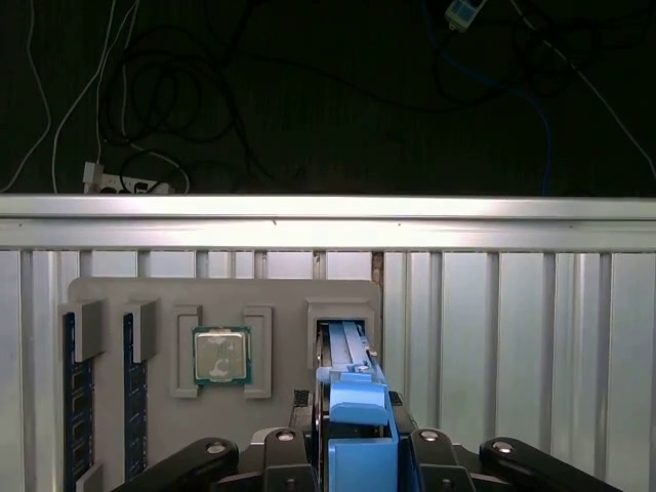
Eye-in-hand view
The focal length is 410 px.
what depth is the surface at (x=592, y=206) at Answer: 27.9 cm
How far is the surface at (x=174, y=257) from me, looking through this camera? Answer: 27.6 cm
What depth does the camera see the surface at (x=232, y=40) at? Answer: 109.3 cm
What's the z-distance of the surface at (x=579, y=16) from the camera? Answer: 110.9 cm
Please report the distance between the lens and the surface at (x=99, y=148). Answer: 109.9 cm
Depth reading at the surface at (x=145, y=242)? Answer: 27.6 cm
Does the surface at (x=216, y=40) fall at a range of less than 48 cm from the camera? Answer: nope
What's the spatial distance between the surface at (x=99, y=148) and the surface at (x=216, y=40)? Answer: 43.4 cm
